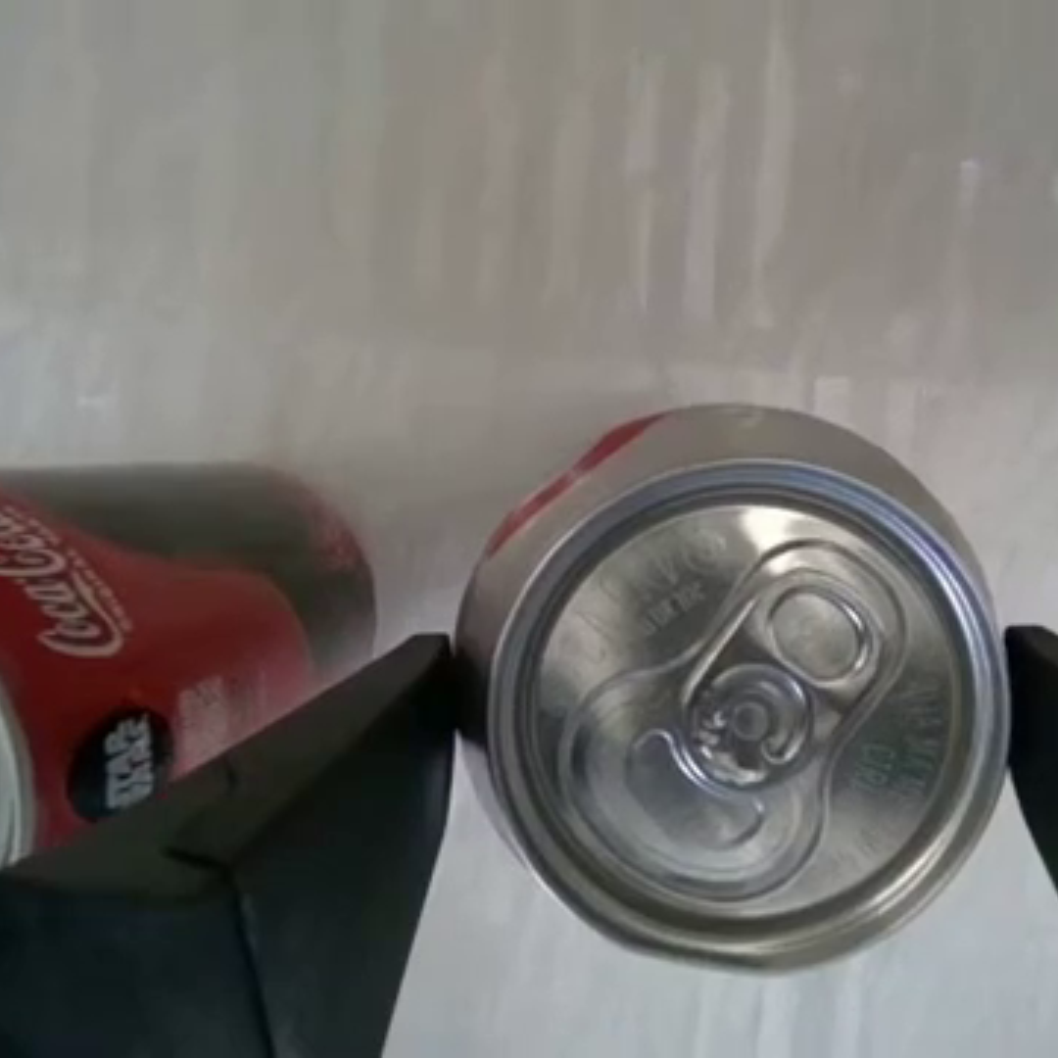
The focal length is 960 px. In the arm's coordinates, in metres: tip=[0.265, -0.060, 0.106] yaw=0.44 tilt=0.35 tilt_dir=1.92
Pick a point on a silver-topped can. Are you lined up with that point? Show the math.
Silver-topped can: pixel (733, 692)
Spot straight below the gripper: (728, 685)
Gap right in the image ≈ -0.001 m
Gap up in the image ≈ 0.002 m
Image right, in the arm's axes = (cos(yaw), sin(yaw)) = (cos(0.44), sin(0.44)) = (0.905, 0.426)
Image up, in the arm's axes = (-sin(yaw), cos(yaw)) = (-0.426, 0.905)
Move = gap right × image right + gap up × image up = -0.001 × (0.905, 0.426) + 0.002 × (-0.426, 0.905) = (-0.002, 0.001) m
Target = tip + move = (0.265, -0.060) + (-0.002, 0.001) = (0.263, -0.059) m
Distance to move = √((-0.002)² + 0.001²) = 0.002 m
Lined up (within 0.02 m)? 0.002 < 0.02, so yes
